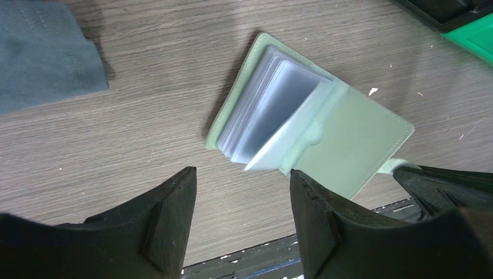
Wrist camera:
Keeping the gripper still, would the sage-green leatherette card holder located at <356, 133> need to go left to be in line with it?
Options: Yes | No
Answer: Yes
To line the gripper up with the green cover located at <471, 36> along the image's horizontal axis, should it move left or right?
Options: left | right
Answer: right
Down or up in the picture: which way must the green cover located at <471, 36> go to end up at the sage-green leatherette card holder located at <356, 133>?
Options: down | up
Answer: down
